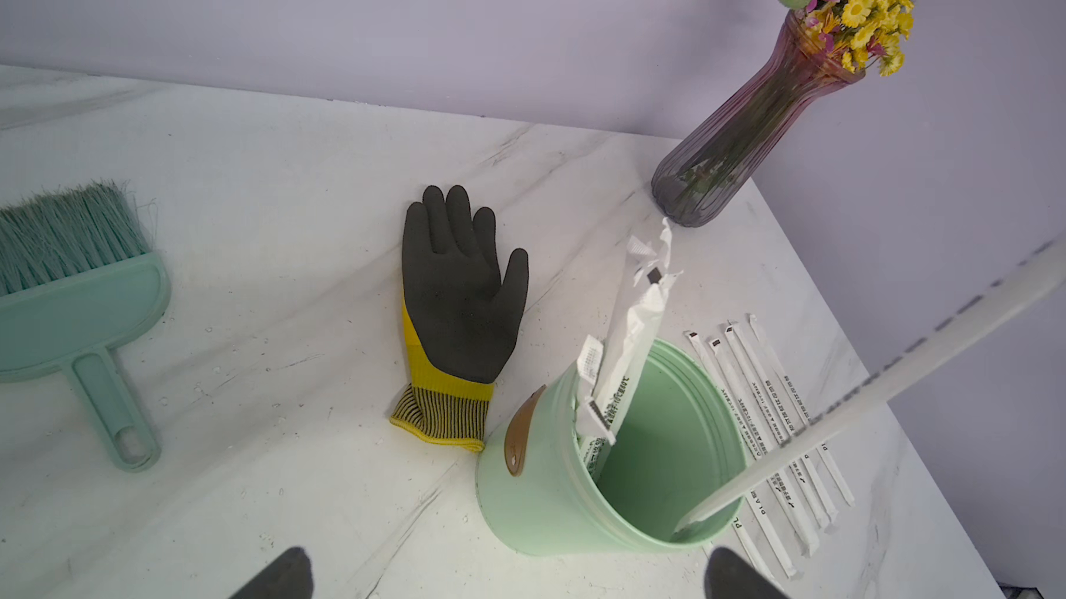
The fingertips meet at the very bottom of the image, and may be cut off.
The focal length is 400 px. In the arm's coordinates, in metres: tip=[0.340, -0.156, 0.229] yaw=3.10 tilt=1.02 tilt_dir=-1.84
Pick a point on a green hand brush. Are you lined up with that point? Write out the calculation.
Green hand brush: pixel (62, 276)
Spot straight below the gripper: (402, 579)
Error right in the image ≈ -0.241 m
Error up in the image ≈ 0.161 m
Image right, in the arm's axes = (cos(yaw), sin(yaw)) = (cos(3.10), sin(3.10)) = (-0.999, 0.042)
Image up, in the arm's axes = (-sin(yaw), cos(yaw)) = (-0.042, -0.999)
Move = error right * image right + error up * image up = -0.241 * (-0.999, 0.042) + 0.161 * (-0.042, -0.999) = (0.234, -0.171) m
New position = tip + move = (0.340, -0.156) + (0.234, -0.171) = (0.574, -0.327) m
Length of the move = sqrt(0.234^2 + (-0.171)^2) = 0.290 m
Lined up (within 0.02 m)? 0.290 >= 0.02, so no
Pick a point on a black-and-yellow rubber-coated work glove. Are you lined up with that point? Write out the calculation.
Black-and-yellow rubber-coated work glove: pixel (465, 306)
Spot straight below the gripper: (402, 579)
Error right in the image ≈ 0.025 m
Error up in the image ≈ 0.199 m
Image right, in the arm's axes = (cos(yaw), sin(yaw)) = (cos(3.10), sin(3.10)) = (-0.999, 0.042)
Image up, in the arm's axes = (-sin(yaw), cos(yaw)) = (-0.042, -0.999)
Move = error right * image right + error up * image up = 0.025 * (-0.999, 0.042) + 0.199 * (-0.042, -0.999) = (-0.033, -0.198) m
New position = tip + move = (0.340, -0.156) + (-0.033, -0.198) = (0.307, -0.354) m
Length of the move = sqrt((-0.033)^2 + (-0.198)^2) = 0.201 m
Lined up (within 0.02 m)? 0.201 >= 0.02, so no
